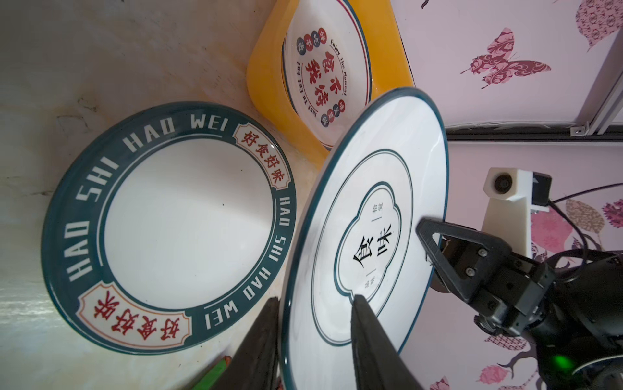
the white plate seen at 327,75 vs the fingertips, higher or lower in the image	Higher.
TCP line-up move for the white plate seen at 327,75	2.4 cm right; 8.1 cm up.
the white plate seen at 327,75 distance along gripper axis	29.0 cm.
